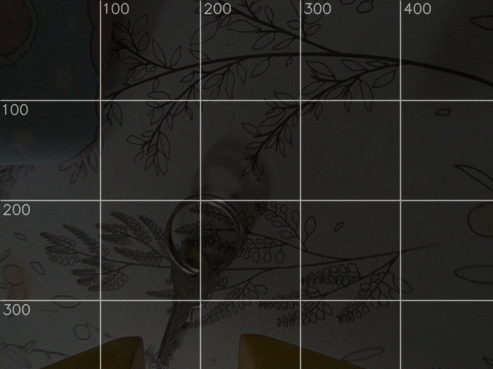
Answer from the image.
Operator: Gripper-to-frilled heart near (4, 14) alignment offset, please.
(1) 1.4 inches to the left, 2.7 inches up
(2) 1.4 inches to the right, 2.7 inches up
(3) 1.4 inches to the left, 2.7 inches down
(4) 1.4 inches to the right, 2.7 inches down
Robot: 1
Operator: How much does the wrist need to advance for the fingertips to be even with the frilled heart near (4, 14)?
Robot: 0.8 inches
